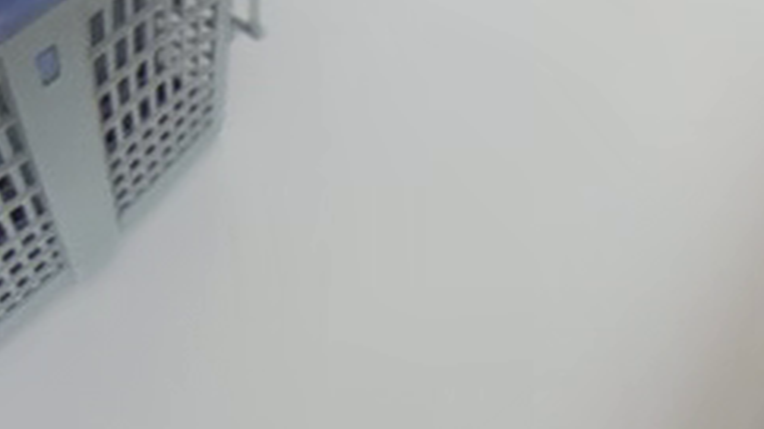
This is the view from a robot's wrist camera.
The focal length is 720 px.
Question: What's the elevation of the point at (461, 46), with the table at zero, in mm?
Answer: 0 millimetres.

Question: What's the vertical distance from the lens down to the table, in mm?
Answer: 218 millimetres.

